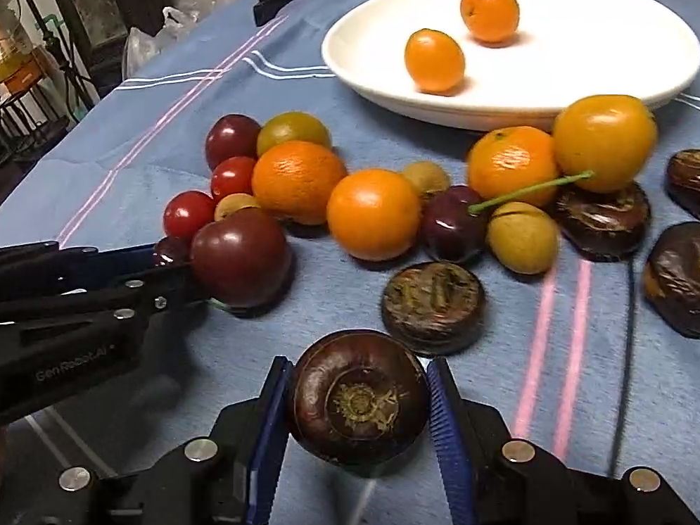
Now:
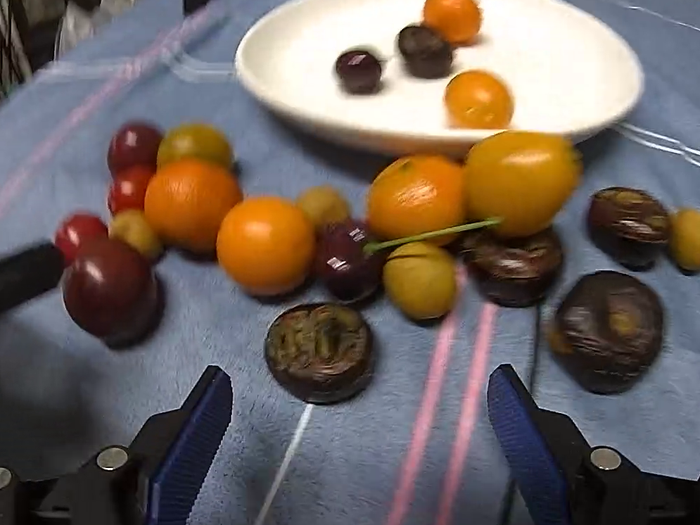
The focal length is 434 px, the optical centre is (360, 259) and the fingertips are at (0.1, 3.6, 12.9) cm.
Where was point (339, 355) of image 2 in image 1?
[454, 305]
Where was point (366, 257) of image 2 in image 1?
[471, 217]
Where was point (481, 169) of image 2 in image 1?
[569, 131]
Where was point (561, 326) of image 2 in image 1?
[654, 271]
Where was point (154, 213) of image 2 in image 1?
[263, 191]
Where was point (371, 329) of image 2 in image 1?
[480, 283]
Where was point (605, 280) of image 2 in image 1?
[689, 229]
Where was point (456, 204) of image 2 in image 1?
[549, 164]
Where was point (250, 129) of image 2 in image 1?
[342, 119]
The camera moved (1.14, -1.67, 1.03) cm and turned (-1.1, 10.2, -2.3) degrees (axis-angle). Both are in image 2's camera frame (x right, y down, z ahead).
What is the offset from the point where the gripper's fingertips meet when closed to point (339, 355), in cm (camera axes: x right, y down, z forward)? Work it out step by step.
In image 1: (454, 305)
Lens distortion: small
Without the rotation = (454, 305) rotated by (1.1, -10.2, 2.3) degrees = (374, 298)
Disparity in y = 298 − 355 = -57 px
Pixels from centre = 298 − 259 = 39 px
Depth = (focal length × move down − pixels from centre × move ahead) ÷ disparity = (434 × (-1.67) − 39 × 1.03) ÷ (-57) = (-724.78 − 40.17) ÷ (-57) = -764.95 ÷ (-57) = 13.4 cm
Right of the camera = (x − centre x) × depth ÷ focal length = (339 − 360) × 13.4 ÷ 434 = -0.6 cm
Down from the camera = (y − centre y) × depth ÷ focal length = (355 − 259) × 13.4 ÷ 434 = 3.0 cm
From the fingertips = (right, down, depth) − fingertips = (-0.6, 3.0, 13.4) − (0.1, 3.6, 12.9) = (-0.7, -0.6, 0.5) cm
Between the fingers? maybe
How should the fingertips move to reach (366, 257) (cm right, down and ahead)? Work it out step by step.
In image 1: (471, 217)
Lens distortion: small
Without the rotation = (471, 217) rotated by (1.1, -10.2, 2.3) degrees = (393, 213)
Disparity in y = 213 − 257 = -44 px
Pixels from centre = 213 − 259 = -46 px
Depth = (focal length × move down − pixels from centre × move ahead) ÷ disparity = (434 × (-1.67) − (-46) × 1.03) ÷ (-44) = (-724.78 − (-47.38)) ÷ (-44) = -677.4 ÷ (-44) = 15.4 cm
Right of the camera = (x − centre x) × depth ÷ focal length = (366 − 360) × 15.4 ÷ 434 = 0.2 cm
Down from the camera = (y − centre y) × depth ÷ focal length = (257 − 259) × 15.4 ÷ 434 = -0.1 cm
From the fingertips = (right, down, depth) − fingertips = (0.2, -0.1, 15.4) − (0.1, 3.6, 12.9) = (0.1, -3.7, 2.5) cm
Between the fingers? no
